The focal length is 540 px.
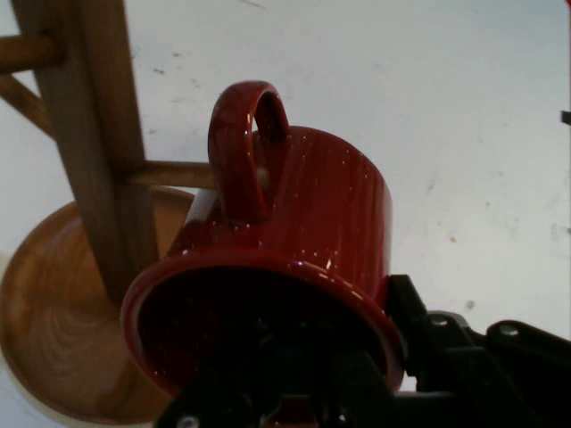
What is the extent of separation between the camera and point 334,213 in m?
0.156

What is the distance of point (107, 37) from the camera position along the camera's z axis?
0.471 ft

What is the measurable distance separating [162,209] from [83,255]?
0.190 ft

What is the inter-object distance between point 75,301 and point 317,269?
20.3 centimetres

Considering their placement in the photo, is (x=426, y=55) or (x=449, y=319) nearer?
(x=449, y=319)

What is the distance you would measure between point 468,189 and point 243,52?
0.218 meters

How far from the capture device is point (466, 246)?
1.246ft

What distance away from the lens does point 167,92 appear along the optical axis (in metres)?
0.424

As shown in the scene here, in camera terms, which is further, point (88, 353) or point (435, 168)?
point (435, 168)

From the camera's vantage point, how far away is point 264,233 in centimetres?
13.9

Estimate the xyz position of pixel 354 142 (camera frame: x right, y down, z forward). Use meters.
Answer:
(0.053, -0.056, 0.421)

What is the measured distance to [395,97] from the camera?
454 mm

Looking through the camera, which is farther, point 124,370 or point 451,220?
point 451,220

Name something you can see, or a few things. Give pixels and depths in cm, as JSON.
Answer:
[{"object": "post", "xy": [98, 134], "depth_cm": 16.8}]

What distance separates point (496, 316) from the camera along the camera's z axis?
0.352 meters

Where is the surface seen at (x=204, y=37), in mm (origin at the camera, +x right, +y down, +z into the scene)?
(-70, -151, 465)

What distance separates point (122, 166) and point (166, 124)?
230 mm

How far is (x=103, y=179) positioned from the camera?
187 mm
